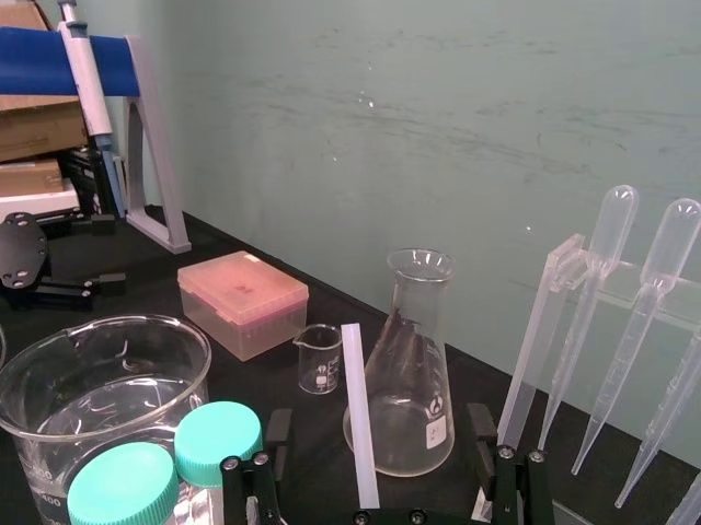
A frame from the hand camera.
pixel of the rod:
<357, 405>
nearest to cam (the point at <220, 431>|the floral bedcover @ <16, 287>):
Floral bedcover not found.
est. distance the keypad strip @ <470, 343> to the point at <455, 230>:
No keypad strip in this image.
